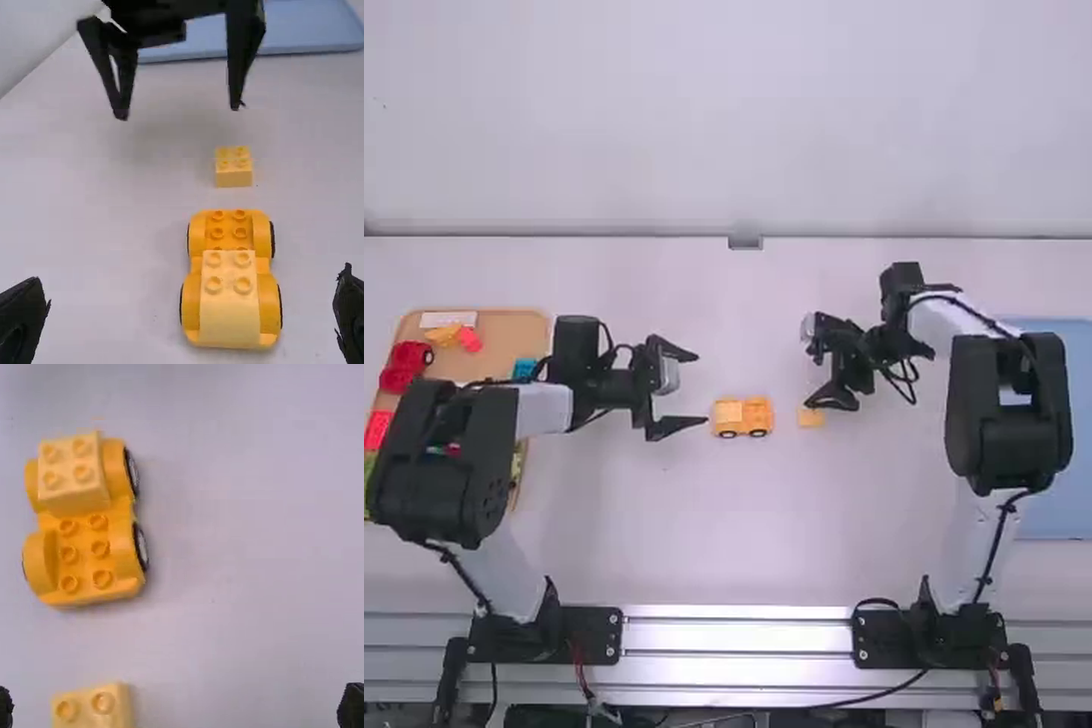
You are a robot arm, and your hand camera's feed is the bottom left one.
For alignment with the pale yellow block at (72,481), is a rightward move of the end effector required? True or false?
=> false
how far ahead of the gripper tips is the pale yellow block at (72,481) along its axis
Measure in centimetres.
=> Something like 10.6 centimetres.
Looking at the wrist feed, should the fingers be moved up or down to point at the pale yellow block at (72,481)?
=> Looks like up.
